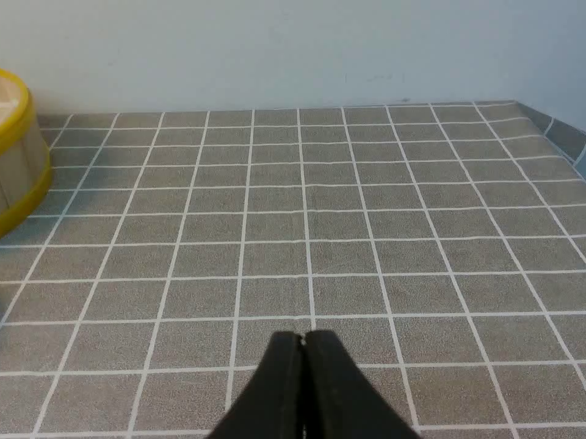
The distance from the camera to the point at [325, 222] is 0.442 m.
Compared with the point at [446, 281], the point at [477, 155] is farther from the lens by 0.150 m.
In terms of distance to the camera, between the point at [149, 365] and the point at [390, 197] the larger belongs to the point at [390, 197].
